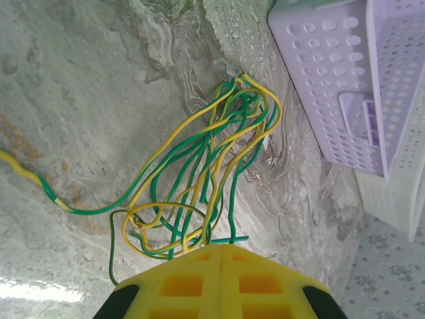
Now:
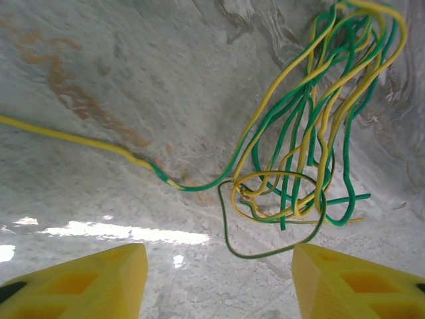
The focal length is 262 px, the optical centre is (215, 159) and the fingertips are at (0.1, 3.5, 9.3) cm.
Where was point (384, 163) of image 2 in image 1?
[262, 215]
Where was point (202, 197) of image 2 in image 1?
[91, 223]
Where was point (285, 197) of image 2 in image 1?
[176, 232]
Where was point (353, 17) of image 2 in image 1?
[248, 92]
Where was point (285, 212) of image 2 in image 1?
[174, 245]
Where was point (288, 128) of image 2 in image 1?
[187, 168]
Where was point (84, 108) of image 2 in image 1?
out of view
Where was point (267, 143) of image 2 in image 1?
[166, 180]
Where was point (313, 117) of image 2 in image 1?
[208, 161]
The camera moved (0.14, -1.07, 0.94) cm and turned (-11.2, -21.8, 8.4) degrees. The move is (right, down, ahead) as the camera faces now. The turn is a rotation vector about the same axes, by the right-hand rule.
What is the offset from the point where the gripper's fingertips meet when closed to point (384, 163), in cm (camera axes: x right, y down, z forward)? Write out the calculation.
Match in image 1: (262, 215)
Lens distortion: small
With the camera's turn undone = (262, 215) rotated by (11.2, 21.8, -8.4) degrees = (381, 151)
Shift in y = 151 - 163 = -12 px
Pixels from centre = 151 - 159 = -8 px
Depth = (focal length * move down - pixels from centre * move ahead) / shift = (262 * (-1.07) - (-8) * 0.94) / (-12) = (-280.34 - (-7.52)) / (-12) = -272.82 / (-12) = 22.7 cm
Right of the camera ≈ 14.9 cm
Down from the camera ≈ 0.3 cm
From the fingertips = (right, down, depth) - fingertips = (14.9, 0.3, 22.7) - (0.1, 3.5, 9.3) = (14.8, -3.2, 13.4) cm
Between the fingers? no
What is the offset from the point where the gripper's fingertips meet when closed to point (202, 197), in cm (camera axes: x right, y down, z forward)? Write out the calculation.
Match in image 1: (91, 223)
Lens distortion: small, but the point shifts too little to triangulate reliably
Estimated depth ≈ 14.9 cm
Right of the camera = (x - centre x) * depth / focal length = (202 - 215) * 14.9 / 262 = -0.7 cm
Down from the camera = (y - centre y) * depth / focal length = (197 - 159) * 14.9 / 262 = 2.2 cm
From the fingertips = (right, down, depth) - fingertips = (-0.7, 2.2, 14.9) - (0.1, 3.5, 9.3) = (-0.8, -1.3, 5.6) cm
Between the fingers? no
